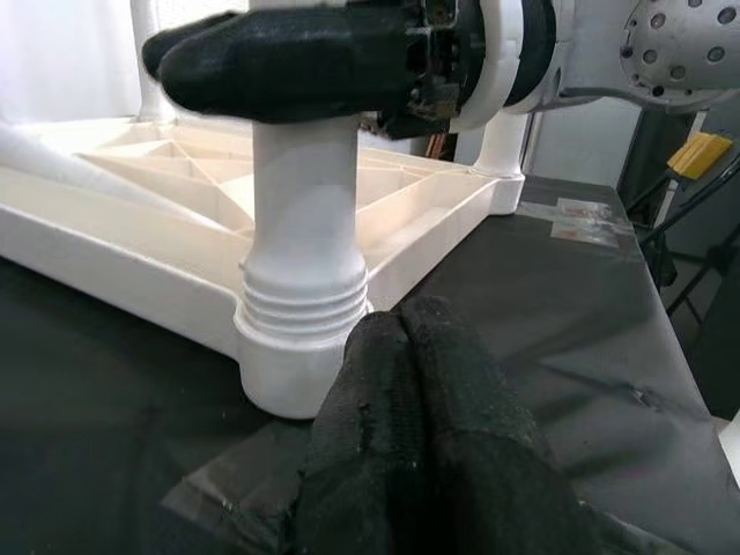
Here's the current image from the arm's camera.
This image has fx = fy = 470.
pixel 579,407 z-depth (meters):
0.226
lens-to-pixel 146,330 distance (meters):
0.238
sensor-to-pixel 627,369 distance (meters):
0.260
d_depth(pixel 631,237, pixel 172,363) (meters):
0.271
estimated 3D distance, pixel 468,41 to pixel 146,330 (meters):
0.198
